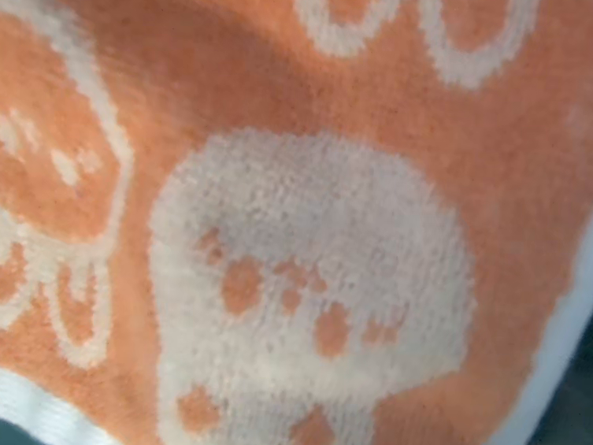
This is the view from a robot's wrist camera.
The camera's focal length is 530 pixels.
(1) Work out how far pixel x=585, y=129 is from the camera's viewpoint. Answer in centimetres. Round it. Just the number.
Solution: 8
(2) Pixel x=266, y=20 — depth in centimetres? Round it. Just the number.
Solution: 9
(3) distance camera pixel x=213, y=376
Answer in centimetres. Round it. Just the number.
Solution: 10
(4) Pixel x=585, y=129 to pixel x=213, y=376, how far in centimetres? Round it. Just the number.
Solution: 7
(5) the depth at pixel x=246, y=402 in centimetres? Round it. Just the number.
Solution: 10
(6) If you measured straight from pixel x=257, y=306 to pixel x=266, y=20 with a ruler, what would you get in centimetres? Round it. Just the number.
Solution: 4
